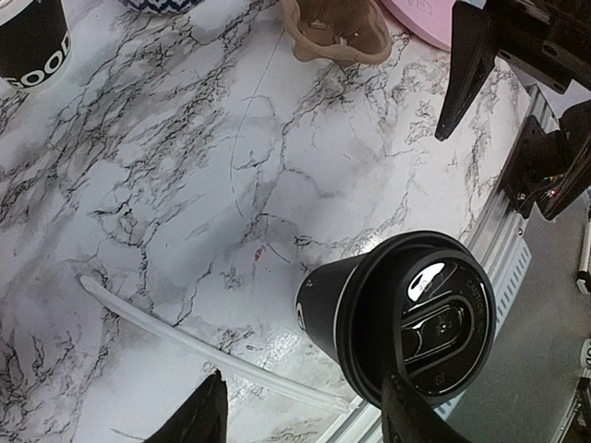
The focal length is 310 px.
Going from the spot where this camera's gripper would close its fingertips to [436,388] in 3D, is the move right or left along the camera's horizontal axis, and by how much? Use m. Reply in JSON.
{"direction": "right", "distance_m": 0.058}

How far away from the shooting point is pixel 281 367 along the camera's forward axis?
22.1 cm

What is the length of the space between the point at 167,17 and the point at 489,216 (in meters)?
0.401

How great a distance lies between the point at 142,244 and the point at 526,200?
0.449 m

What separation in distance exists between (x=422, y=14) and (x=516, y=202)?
0.282 metres

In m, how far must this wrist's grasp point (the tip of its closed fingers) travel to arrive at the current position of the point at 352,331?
0.036

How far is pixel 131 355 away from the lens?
186 millimetres

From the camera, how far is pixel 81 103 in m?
0.191

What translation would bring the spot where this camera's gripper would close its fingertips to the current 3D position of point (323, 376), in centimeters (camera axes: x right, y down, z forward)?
(1.7, 6.6, 13.9)

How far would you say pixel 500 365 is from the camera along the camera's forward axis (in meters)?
0.310

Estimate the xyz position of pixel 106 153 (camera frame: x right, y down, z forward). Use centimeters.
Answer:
(-14.4, -5.5, 19.6)

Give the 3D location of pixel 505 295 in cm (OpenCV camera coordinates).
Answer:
(25.2, 8.4, 32.3)

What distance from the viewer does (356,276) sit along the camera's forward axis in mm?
127

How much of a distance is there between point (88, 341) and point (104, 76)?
20.5 cm

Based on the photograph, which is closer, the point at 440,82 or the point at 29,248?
the point at 29,248

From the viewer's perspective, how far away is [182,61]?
223 mm

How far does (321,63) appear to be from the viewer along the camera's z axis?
26.7 cm

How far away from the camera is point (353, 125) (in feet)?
0.882

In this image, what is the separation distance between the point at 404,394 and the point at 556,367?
0.531 metres

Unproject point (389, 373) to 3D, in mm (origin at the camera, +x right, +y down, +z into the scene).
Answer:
(28, 46, 89)

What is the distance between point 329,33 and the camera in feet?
0.903

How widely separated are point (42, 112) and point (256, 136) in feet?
0.598

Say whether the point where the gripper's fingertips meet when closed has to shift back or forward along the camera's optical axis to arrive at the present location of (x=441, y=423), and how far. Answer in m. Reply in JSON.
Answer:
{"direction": "back", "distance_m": 0.032}

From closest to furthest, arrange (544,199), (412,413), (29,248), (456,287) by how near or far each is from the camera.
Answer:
(412,413), (456,287), (29,248), (544,199)

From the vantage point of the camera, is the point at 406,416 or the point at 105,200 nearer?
the point at 406,416

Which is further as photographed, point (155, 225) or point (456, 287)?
point (155, 225)

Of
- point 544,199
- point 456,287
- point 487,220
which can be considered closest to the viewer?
point 456,287
